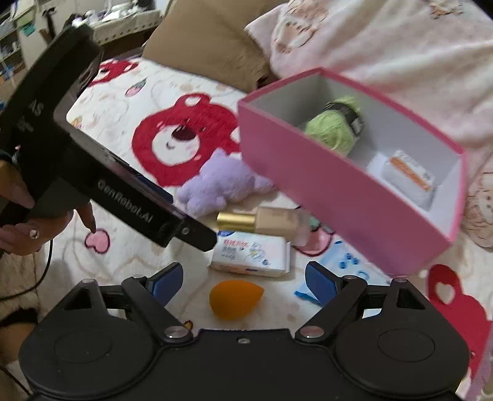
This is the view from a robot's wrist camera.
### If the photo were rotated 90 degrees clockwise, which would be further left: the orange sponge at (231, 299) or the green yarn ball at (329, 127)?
The orange sponge

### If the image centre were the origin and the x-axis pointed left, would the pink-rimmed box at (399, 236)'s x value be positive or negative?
Negative

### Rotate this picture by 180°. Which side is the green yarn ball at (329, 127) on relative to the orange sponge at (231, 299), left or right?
Left

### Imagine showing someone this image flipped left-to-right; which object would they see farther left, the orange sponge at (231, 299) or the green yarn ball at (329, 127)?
The green yarn ball

